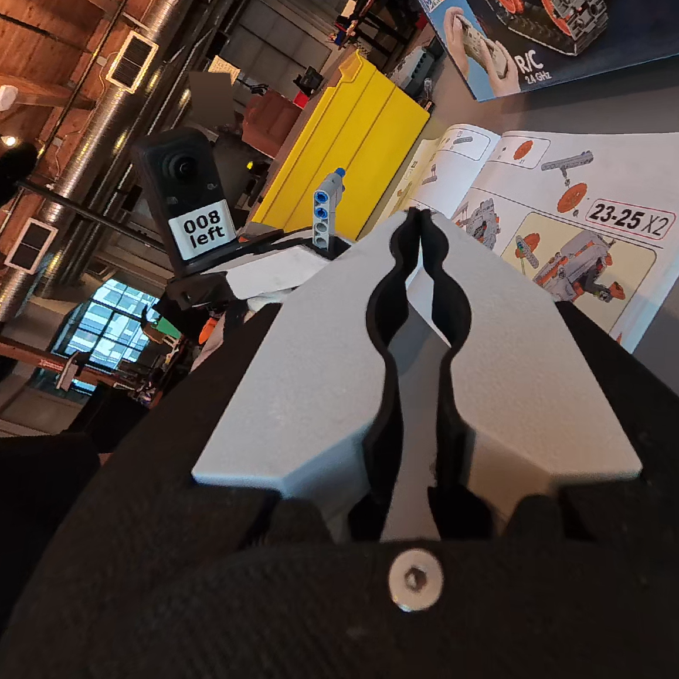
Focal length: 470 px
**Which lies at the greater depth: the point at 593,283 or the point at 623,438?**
point at 593,283

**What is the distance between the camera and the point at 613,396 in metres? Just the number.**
0.072

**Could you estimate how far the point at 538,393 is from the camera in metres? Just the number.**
0.074

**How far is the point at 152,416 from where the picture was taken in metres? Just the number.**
0.083

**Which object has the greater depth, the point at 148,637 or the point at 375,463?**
point at 375,463

